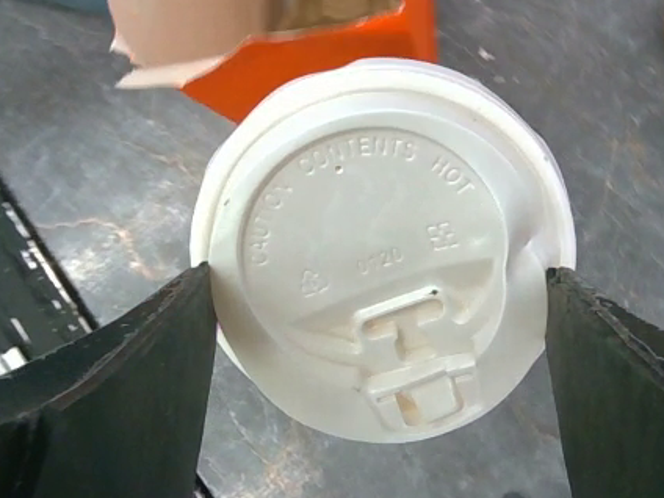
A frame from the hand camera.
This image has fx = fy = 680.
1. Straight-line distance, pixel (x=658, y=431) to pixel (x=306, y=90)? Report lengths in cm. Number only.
9.0
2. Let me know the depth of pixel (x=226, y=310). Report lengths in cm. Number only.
15.3
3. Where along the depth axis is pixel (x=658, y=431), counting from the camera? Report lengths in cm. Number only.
8.5
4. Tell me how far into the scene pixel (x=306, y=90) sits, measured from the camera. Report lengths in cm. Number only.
13.8
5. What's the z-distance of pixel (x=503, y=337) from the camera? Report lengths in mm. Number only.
149
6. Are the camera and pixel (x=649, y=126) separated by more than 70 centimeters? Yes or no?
No
